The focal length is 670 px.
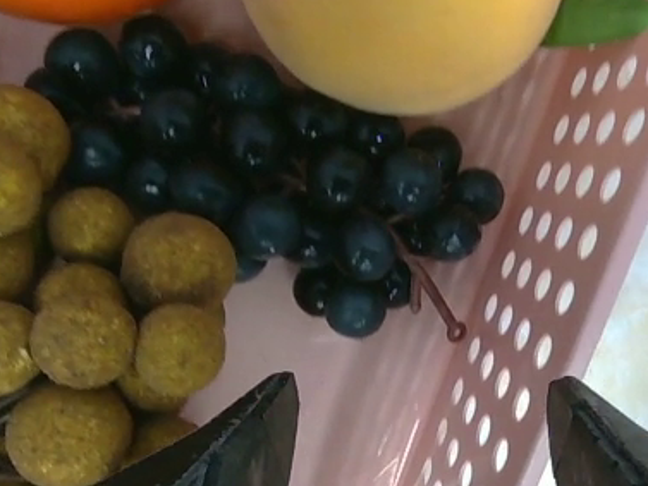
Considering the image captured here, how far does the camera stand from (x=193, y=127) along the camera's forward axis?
190 mm

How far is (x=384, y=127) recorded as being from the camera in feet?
0.652

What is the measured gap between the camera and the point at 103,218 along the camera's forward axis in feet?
0.603

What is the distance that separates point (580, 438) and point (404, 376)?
0.408 feet

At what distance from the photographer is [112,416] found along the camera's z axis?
16.7 cm

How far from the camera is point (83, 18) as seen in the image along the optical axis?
19.6cm

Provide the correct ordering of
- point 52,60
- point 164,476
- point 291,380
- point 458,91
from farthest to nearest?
point 52,60
point 458,91
point 291,380
point 164,476

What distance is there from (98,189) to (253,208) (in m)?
0.041

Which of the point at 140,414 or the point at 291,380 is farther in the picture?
the point at 140,414

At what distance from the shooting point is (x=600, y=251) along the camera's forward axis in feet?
0.512

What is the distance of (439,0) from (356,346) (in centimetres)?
12.2

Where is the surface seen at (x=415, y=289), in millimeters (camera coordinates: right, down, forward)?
(30, 15, 218)

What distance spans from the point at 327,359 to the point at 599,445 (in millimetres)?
142

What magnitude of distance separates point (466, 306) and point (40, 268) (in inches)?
5.11

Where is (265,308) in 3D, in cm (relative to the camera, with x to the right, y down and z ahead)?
(-1.9, 2.3, 23.2)

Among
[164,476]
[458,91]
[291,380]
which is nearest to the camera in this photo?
[164,476]

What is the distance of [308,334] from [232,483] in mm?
131

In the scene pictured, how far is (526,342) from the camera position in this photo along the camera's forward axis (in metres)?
0.178

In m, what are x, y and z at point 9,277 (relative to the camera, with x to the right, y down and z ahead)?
(-0.073, 0.009, 0.167)

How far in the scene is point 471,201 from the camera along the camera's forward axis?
0.206m

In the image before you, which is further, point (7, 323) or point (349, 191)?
point (349, 191)

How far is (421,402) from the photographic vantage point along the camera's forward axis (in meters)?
0.235
